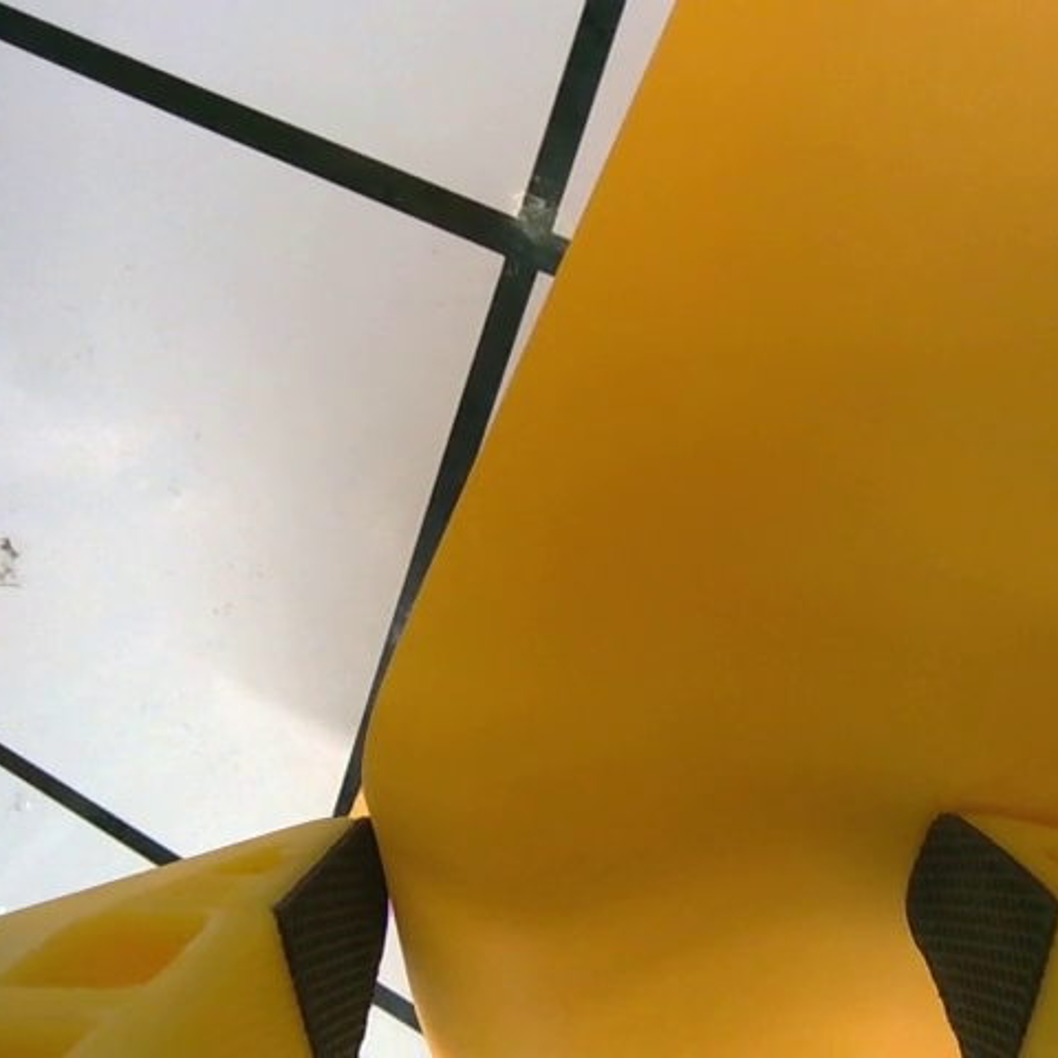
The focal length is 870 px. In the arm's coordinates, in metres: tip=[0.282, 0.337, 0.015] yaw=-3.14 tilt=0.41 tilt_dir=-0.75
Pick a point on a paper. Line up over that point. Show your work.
Paper: pixel (865, 444)
Where the gripper would land: (672, 840)
Offset right in the image ~ 0.020 m
Offset up in the image ~ 0.044 m
Image right, in the arm's axes = (cos(yaw), sin(yaw)) = (cos(-3.14), sin(-3.14)) = (-1.000, -0.002)
Image up, in the arm's axes = (-sin(yaw), cos(yaw)) = (0.002, -1.000)
Move = offset right * image right + offset up * image up = 0.020 * (-1.000, -0.002) + 0.044 * (0.002, -1.000) = (-0.020, -0.044) m
New position = tip + move = (0.282, 0.337) + (-0.020, -0.044) = (0.262, 0.293) m
Distance to move = sqrt((-0.020)**2 + (-0.044)**2) = 0.048 m
Lined up already (within 0.02 m)? 0.048 >= 0.02, so no
